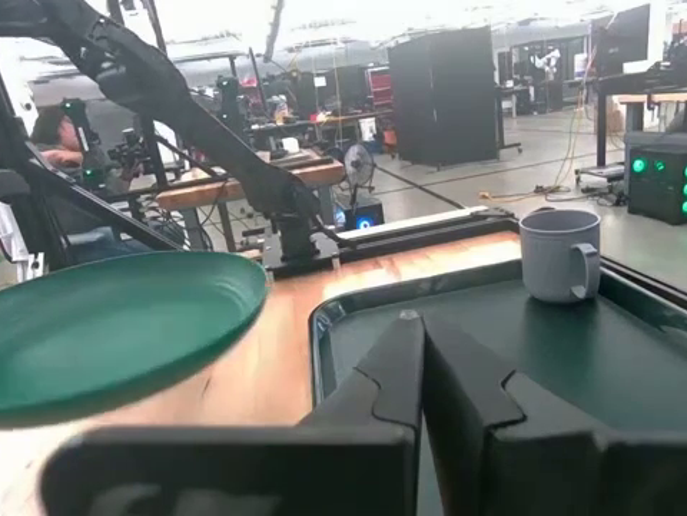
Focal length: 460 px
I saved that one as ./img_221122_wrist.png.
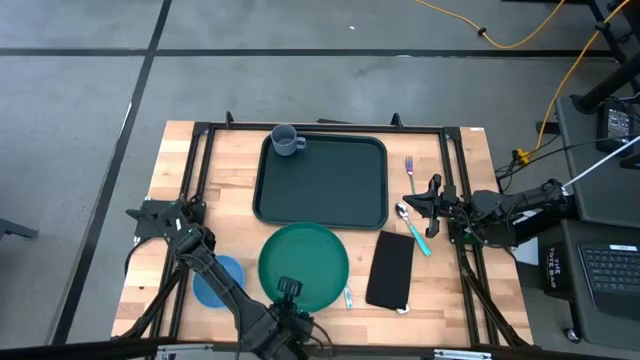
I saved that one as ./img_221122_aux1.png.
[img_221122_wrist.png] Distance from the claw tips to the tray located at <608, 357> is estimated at 14.9 in.
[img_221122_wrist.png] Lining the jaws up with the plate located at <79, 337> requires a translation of 10.5 in to the left and 5.8 in down.
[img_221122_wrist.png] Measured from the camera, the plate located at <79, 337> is 15.4 in away.
